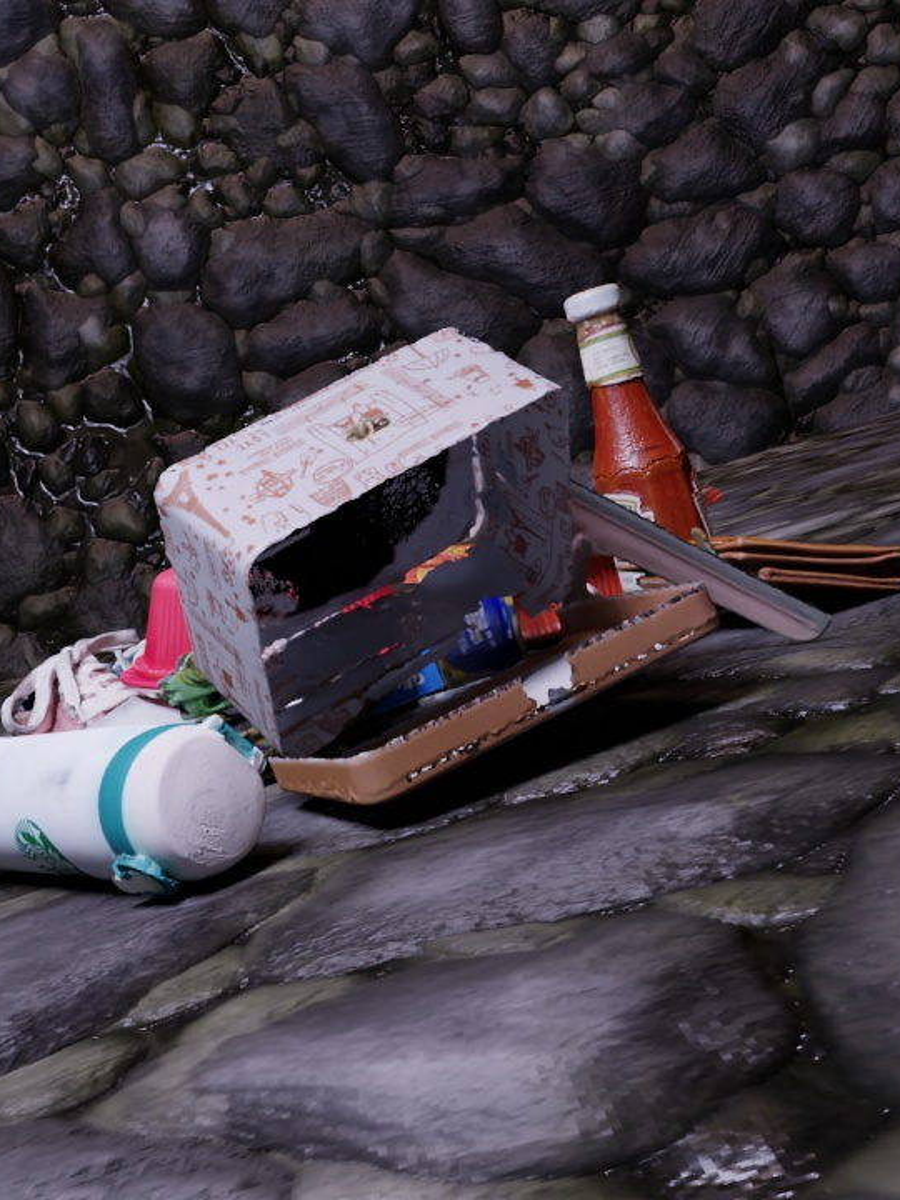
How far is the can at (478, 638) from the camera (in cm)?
88.8
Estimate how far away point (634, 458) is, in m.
0.899
